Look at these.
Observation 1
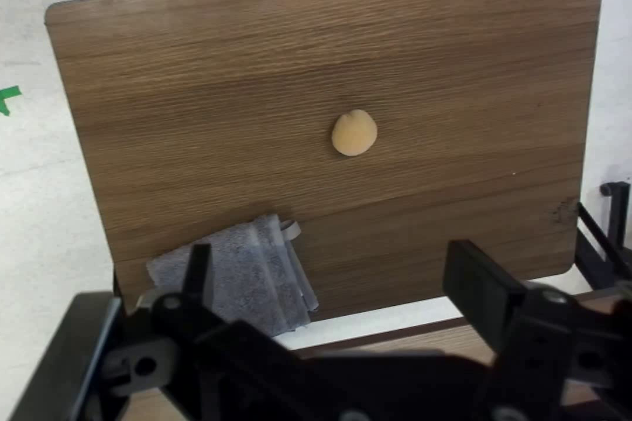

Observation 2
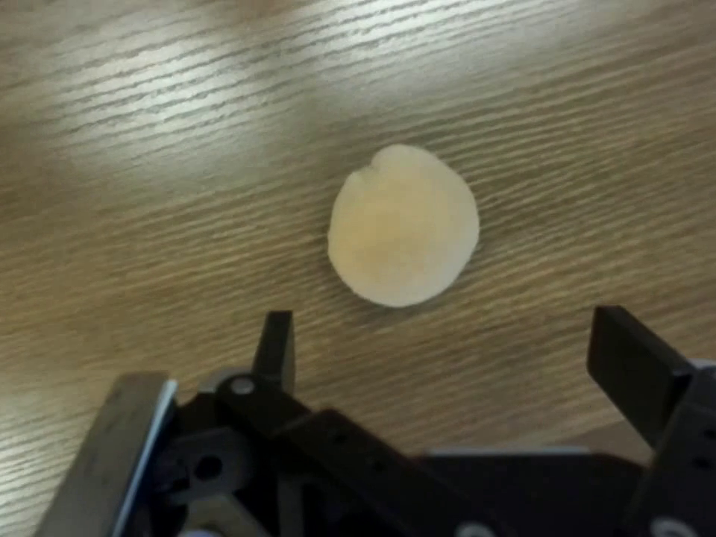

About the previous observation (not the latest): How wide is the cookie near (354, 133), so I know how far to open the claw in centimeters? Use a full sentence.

The estimated width of the cookie near (354, 133) is 5.6 centimeters.

